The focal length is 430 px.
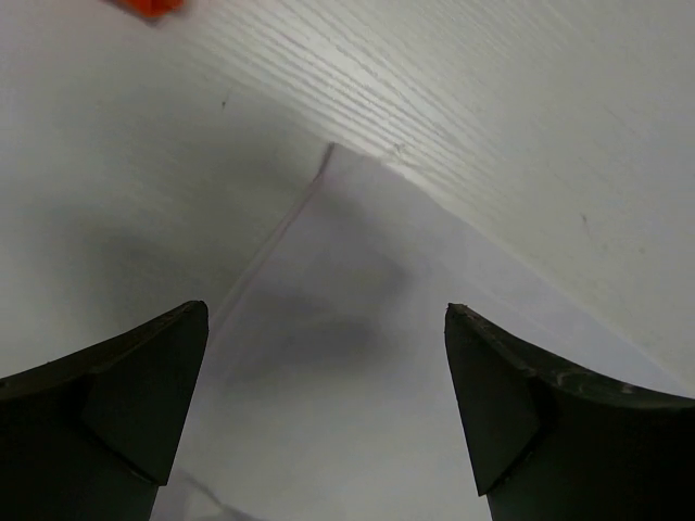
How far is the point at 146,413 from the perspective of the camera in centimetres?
10.5

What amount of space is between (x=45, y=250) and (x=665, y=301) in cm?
29.4

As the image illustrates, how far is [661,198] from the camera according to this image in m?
0.200

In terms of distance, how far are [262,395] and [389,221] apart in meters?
0.103

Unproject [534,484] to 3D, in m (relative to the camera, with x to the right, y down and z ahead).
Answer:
(0.037, 0.042, 0.080)

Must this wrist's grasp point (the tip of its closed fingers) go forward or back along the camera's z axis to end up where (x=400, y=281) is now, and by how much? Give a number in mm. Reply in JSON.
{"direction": "forward", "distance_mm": 47}

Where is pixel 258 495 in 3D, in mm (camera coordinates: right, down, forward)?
(-43, 123, 225)

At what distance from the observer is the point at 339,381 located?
209 millimetres

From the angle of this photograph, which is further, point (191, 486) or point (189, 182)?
point (191, 486)

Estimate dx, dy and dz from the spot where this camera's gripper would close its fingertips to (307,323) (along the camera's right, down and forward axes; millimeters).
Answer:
(-9, 11, 47)

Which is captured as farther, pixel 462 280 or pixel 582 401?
pixel 462 280

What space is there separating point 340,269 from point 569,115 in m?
0.119

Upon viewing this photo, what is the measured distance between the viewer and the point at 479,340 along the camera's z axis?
0.364 ft

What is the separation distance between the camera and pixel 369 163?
17.7cm

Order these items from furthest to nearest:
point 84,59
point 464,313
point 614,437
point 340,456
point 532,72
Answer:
point 340,456, point 532,72, point 84,59, point 464,313, point 614,437

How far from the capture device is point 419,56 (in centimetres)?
16.6

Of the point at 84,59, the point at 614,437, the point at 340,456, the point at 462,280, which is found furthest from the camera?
the point at 340,456

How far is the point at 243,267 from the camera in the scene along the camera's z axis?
184mm

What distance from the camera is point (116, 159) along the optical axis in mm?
164

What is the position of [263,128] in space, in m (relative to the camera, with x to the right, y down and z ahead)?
(-0.030, -0.053, 0.167)

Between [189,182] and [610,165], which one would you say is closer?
[189,182]

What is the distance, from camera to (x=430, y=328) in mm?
206

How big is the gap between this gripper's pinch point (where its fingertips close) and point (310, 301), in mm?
45

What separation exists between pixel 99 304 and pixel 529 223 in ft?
0.636

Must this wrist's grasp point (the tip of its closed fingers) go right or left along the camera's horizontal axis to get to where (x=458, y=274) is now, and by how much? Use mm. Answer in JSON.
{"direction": "right", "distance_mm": 61}

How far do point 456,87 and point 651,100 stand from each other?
3.51 inches

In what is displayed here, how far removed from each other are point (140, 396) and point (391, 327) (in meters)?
0.124
